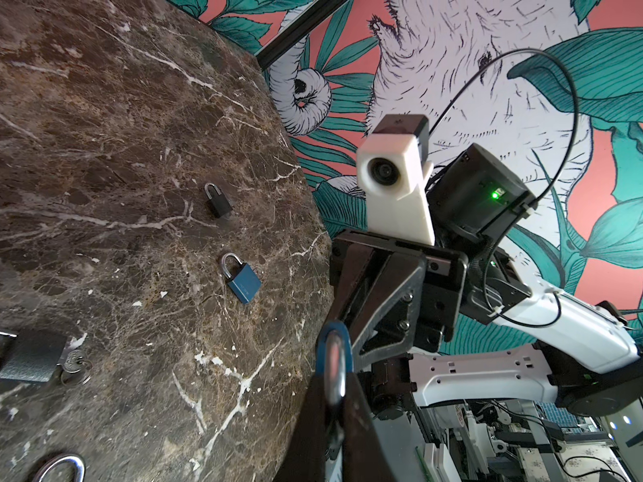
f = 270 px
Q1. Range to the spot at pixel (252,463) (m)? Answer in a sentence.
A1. The estimated depth of the spot at pixel (252,463) from the camera is 0.337 m.

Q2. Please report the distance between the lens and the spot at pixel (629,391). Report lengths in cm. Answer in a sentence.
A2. Looking through the camera, the spot at pixel (629,391) is about 30.1 cm away.

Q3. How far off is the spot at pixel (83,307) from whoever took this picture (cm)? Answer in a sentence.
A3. The spot at pixel (83,307) appears at a camera distance of 25.1 cm.

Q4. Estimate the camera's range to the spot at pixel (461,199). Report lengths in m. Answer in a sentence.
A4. Measured from the camera, the spot at pixel (461,199) is 0.224 m away.

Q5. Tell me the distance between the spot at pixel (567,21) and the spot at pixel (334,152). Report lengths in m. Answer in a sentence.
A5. The 3D distance between the spot at pixel (567,21) and the spot at pixel (334,152) comes to 0.541 m.

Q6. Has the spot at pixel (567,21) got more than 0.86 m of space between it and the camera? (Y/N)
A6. N

